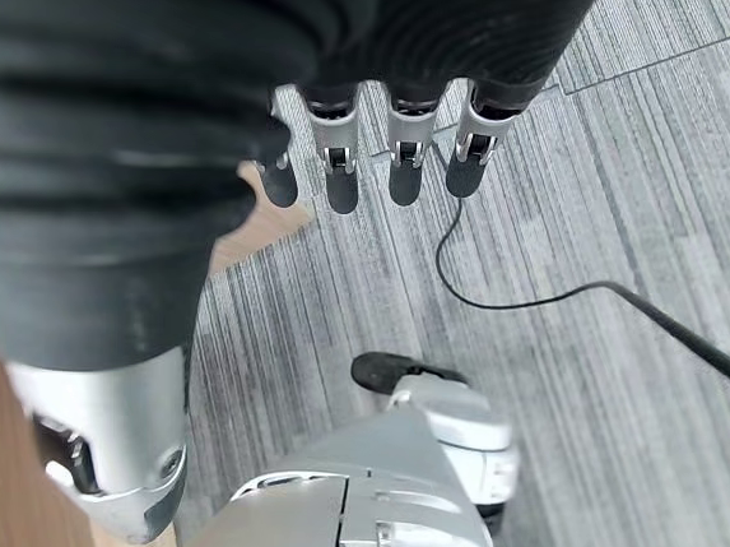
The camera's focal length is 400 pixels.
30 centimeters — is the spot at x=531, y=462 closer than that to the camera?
No

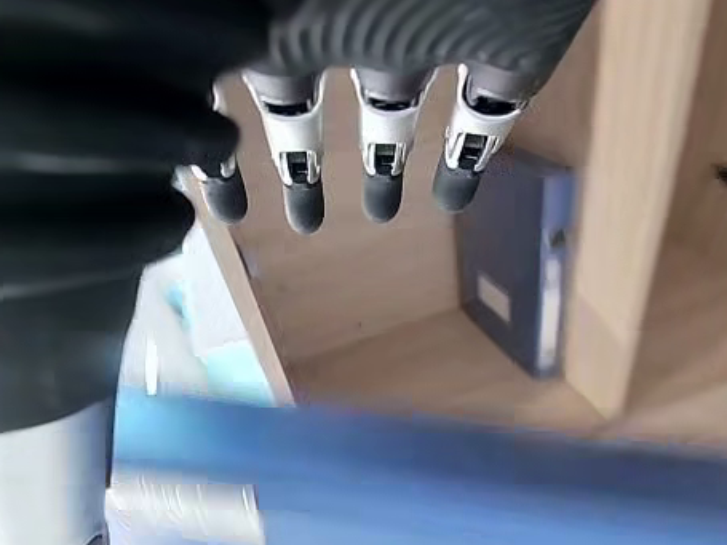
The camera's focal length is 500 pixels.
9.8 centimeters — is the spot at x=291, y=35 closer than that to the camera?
Yes

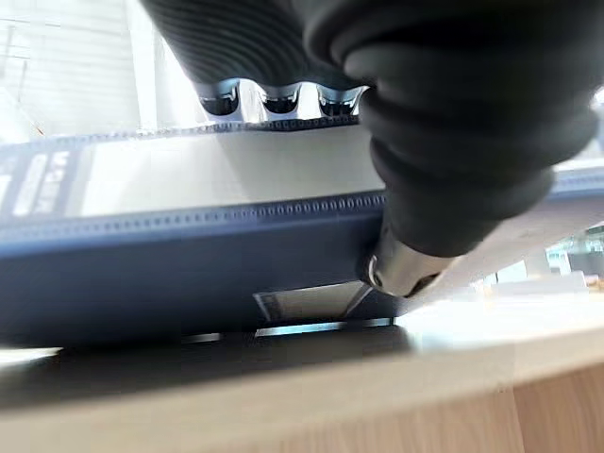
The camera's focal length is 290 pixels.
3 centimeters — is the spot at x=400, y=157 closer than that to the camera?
No

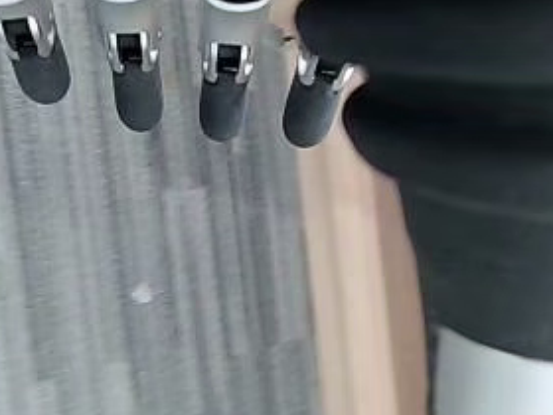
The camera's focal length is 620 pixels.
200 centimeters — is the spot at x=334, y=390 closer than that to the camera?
Yes

